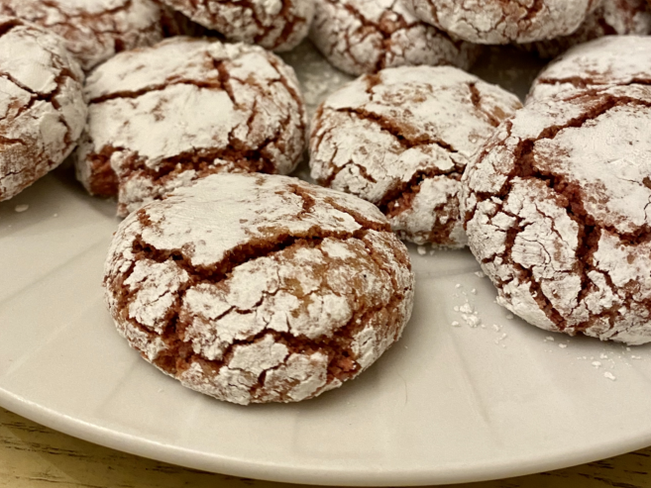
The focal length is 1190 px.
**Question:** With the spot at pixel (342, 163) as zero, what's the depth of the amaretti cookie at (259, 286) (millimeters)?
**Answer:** -39 mm

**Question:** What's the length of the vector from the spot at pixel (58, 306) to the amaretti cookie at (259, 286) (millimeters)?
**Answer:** 38 mm

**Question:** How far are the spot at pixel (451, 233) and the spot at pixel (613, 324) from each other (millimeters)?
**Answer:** 38 mm

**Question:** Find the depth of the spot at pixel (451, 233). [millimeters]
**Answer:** 224 mm

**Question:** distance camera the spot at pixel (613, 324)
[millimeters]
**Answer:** 199 mm

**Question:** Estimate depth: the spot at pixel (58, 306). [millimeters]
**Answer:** 203 mm

